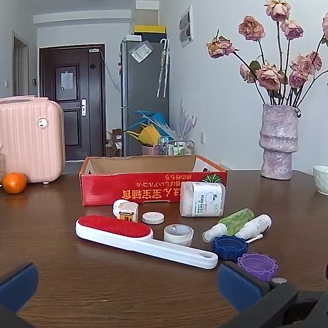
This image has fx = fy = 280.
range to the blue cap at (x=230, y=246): 39.8cm
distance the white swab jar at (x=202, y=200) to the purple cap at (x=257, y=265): 20.9cm
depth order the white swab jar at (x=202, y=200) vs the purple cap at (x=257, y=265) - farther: The white swab jar
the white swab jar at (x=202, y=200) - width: 8.7cm
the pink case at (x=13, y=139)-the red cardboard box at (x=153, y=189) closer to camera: The red cardboard box
